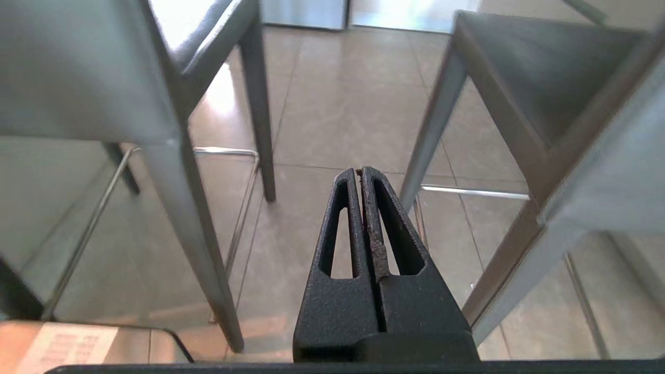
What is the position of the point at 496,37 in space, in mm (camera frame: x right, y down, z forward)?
(216, -202, 442)

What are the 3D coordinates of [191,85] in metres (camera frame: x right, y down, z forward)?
(-0.138, -0.100, 0.322)

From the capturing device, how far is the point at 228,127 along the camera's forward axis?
1.162 meters

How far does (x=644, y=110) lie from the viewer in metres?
0.196

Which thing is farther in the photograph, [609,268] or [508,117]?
[609,268]

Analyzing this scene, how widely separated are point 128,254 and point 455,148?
102.9 centimetres

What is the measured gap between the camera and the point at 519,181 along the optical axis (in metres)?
1.078

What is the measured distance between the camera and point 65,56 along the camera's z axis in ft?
0.779

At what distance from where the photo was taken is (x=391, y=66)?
1558mm

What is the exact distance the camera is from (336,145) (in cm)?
113.0

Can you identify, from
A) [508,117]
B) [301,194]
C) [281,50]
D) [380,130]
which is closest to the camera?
[508,117]

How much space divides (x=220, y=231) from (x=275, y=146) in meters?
0.365

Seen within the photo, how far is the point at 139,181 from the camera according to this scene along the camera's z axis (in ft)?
3.111

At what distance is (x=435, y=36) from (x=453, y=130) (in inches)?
34.72

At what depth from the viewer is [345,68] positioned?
1517 mm

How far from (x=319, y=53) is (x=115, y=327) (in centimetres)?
144.7

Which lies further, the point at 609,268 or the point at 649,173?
the point at 609,268

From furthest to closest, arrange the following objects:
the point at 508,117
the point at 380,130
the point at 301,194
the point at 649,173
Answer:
the point at 380,130, the point at 301,194, the point at 508,117, the point at 649,173

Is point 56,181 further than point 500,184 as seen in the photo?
No

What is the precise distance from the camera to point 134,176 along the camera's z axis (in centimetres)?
95.8

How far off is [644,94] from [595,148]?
0.136ft

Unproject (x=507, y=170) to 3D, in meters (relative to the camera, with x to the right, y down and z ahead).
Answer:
(0.573, -0.063, 1.106)

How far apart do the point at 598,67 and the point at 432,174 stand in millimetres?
687
